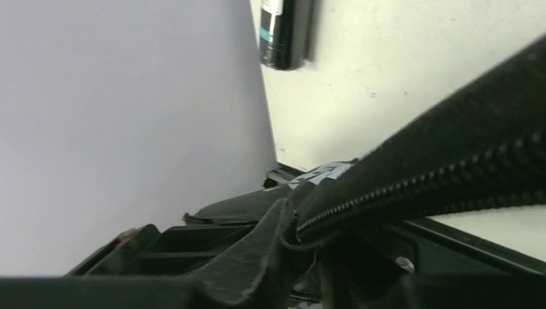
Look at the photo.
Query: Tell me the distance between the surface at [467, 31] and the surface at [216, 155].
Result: About 49.9 cm apart.
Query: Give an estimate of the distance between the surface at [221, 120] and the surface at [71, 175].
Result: Just about 24.9 cm.
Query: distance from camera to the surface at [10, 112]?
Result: Around 58.3 cm.
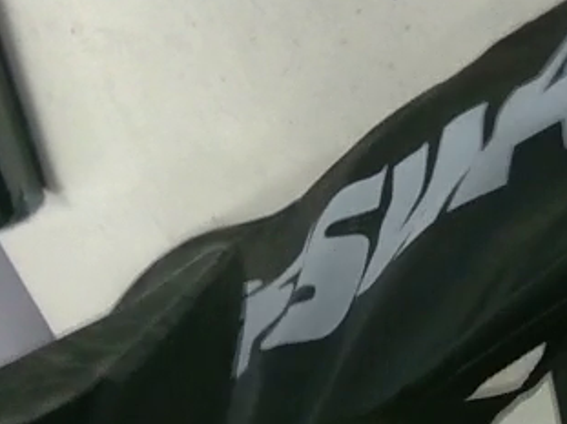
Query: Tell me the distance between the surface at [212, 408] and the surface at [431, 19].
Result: About 19.4 cm apart.
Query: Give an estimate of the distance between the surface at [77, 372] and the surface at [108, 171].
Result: Just about 43.9 cm.
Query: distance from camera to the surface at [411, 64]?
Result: Around 29.9 cm.
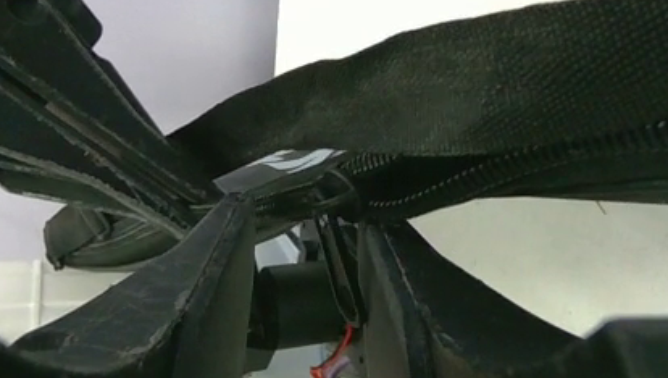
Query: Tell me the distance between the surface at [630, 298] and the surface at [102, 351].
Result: About 25.7 cm apart.
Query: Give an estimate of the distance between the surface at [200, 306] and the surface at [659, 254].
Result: Just about 22.7 cm.
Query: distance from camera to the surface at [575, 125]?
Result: Around 12.1 cm.
